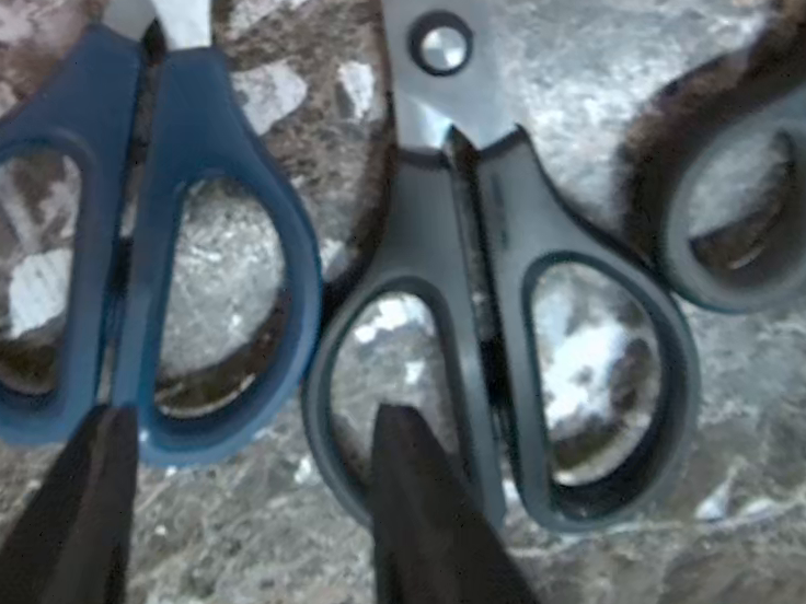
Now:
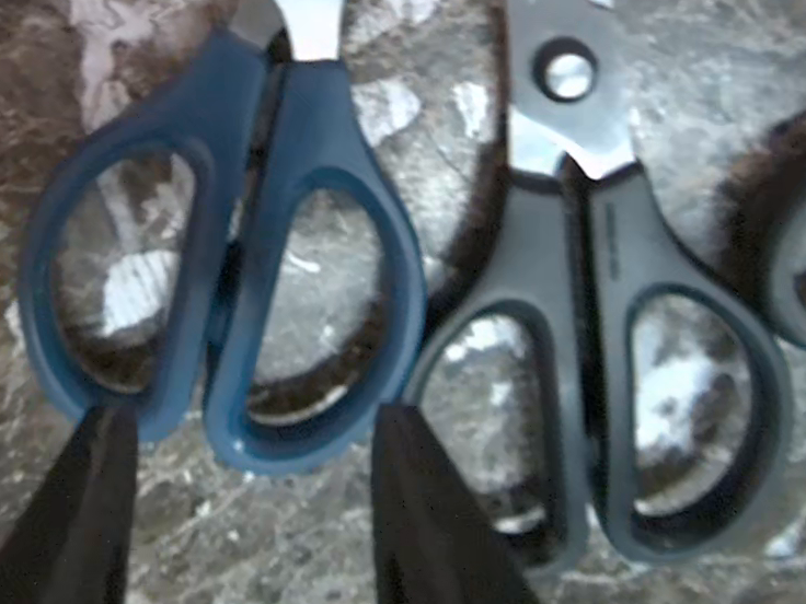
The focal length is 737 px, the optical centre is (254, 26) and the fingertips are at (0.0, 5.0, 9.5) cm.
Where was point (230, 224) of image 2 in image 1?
[119, 219]
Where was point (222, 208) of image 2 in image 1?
[108, 203]
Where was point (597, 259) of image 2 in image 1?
[488, 232]
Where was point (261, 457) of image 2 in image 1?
[174, 450]
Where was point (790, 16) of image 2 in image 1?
out of view
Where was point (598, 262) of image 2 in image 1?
[489, 234]
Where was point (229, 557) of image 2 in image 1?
[158, 552]
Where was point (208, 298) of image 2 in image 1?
[101, 294]
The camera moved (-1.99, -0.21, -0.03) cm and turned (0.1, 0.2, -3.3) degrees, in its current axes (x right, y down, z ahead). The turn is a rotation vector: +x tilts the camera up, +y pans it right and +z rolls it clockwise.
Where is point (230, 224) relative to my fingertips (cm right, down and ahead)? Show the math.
Match in image 1: (119, 219)
Lens distortion: small
Corrected for the turn = (119, 219) rotated by (-0.1, -0.2, 3.3) degrees = (105, 212)
Shift in x = 105 − 230 = -125 px
Pixels from centre = 105 − 254 = -149 px
Depth = (focal length × move right − pixels from centre × move ahead) ÷ shift = (737 × (-1.99) − (-149) × (-0.03)) ÷ (-125) = (-1466.63 − 4.47) ÷ (-125) = -1471.1 ÷ (-125) = 11.8 cm
Right of the camera ≈ -0.4 cm
Down from the camera ≈ 3.0 cm
From the fingertips = (right, down, depth) − fingertips = (-0.4, 3.0, 11.8) − (0.0, 5.0, 9.5) = (-0.4, -2.0, 2.3) cm
Between the fingers? no
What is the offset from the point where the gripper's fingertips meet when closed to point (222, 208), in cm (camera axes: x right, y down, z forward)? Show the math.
Match in image 1: (108, 203)
Lens distortion: small
Corrected for the turn = (108, 203) rotated by (-0.1, -0.2, 3.3) degrees = (95, 196)
Shift in x = 95 − 222 = -127 px
Pixels from centre = 95 − 254 = -159 px
Depth = (focal length × move right − pixels from centre × move ahead) ÷ shift = (737 × (-1.99) − (-159) × (-0.03)) ÷ (-127) = (-1466.63 − 4.77) ÷ (-127) = -1471.4 ÷ (-127) = 11.6 cm
Right of the camera ≈ -0.5 cm
Down from the camera ≈ 2.7 cm
From the fingertips = (right, down, depth) − fingertips = (-0.5, 2.7, 11.6) − (0.0, 5.0, 9.5) = (-0.5, -2.3, 2.1) cm
Between the fingers? no
